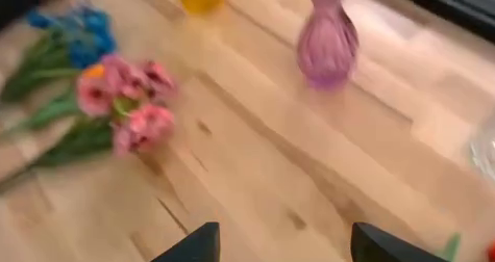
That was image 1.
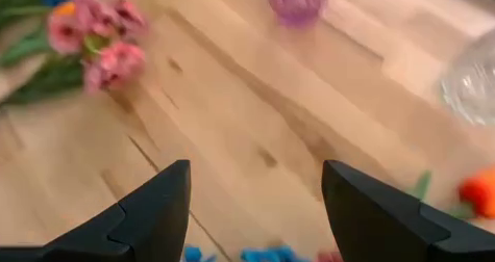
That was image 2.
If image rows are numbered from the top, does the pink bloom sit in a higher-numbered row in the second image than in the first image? no
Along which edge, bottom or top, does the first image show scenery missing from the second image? top
